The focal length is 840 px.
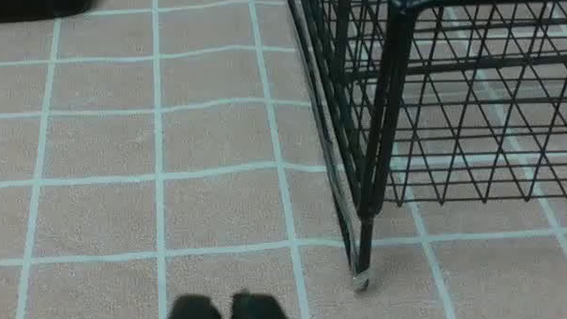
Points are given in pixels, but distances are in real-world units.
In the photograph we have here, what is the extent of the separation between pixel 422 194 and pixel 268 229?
0.057m

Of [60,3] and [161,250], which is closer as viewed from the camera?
[161,250]

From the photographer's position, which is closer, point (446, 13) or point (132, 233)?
point (132, 233)

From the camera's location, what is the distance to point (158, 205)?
295 millimetres

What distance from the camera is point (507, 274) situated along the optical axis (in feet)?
0.913

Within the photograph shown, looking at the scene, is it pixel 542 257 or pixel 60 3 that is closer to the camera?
pixel 542 257

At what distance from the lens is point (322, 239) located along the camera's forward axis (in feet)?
0.939

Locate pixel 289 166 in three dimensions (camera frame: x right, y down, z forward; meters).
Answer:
(0.002, 0.003, 0.313)

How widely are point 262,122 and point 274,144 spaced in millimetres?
14

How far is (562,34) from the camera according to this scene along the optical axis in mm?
391

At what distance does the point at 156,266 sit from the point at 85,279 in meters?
0.023

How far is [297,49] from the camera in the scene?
370 millimetres

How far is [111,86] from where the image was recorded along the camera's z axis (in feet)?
1.134

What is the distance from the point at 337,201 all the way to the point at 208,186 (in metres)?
0.047

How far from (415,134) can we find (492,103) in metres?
0.040

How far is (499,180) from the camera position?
0.307 metres

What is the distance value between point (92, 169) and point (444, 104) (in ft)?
0.444

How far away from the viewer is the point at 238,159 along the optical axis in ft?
1.032

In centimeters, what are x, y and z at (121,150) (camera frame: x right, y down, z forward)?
(-6.1, -0.3, 31.5)

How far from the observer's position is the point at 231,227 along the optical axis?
0.945 feet

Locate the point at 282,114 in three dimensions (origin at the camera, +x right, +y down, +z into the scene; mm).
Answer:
(0, -18, 336)
